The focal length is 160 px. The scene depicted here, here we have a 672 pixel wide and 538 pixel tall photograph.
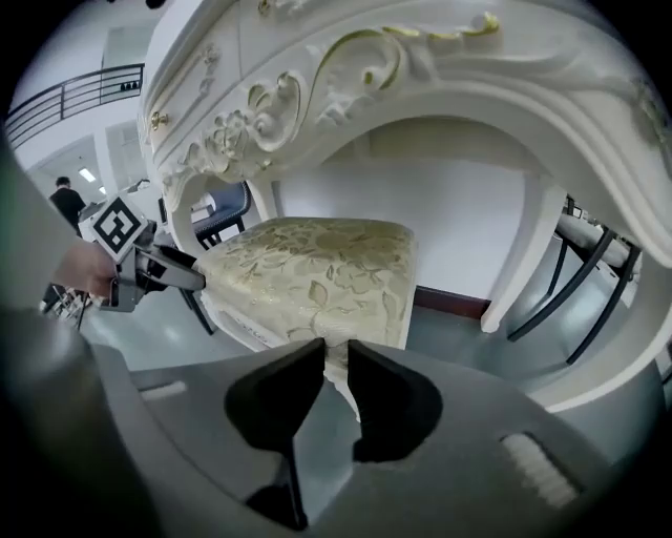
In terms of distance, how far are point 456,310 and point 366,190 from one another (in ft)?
1.720

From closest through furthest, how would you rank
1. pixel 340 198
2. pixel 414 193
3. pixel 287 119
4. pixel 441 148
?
1. pixel 287 119
2. pixel 441 148
3. pixel 414 193
4. pixel 340 198

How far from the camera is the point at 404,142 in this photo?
0.905ft

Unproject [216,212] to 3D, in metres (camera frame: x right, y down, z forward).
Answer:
(-0.584, -0.250, 0.649)

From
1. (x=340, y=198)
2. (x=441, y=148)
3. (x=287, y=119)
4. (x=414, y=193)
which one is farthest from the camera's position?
(x=340, y=198)

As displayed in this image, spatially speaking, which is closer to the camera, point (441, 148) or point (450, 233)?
point (441, 148)

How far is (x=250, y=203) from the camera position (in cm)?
59.5

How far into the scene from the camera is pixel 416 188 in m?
0.396

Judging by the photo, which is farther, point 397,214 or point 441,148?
point 397,214

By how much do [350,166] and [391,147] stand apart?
0.177 m

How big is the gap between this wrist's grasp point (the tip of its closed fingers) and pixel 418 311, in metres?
0.560

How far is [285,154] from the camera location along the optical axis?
9.1 centimetres

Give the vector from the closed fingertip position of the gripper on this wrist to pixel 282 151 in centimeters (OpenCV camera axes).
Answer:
(-2.8, -12.6, -1.8)

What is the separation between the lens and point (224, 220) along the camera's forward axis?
1.802ft

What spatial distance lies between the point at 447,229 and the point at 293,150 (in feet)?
1.549

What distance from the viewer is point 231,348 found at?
0.506 meters

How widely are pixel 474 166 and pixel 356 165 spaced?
0.326 meters

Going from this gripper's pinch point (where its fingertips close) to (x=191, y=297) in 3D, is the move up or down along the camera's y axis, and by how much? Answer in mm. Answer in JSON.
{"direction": "down", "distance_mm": 72}

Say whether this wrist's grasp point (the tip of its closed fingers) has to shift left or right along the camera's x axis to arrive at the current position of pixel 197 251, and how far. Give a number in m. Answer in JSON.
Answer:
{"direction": "left", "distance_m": 0.415}

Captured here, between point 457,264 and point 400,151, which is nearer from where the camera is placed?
point 400,151

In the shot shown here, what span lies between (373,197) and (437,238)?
232mm

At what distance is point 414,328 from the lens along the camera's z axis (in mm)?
512

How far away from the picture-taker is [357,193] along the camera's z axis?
487 millimetres

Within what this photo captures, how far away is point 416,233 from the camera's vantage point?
46.0 centimetres

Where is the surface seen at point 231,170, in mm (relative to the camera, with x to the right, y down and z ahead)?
(-93, -83, 114)

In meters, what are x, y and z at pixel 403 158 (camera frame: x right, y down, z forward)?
(0.179, -0.287, 0.367)

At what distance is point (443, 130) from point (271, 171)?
34.6 centimetres
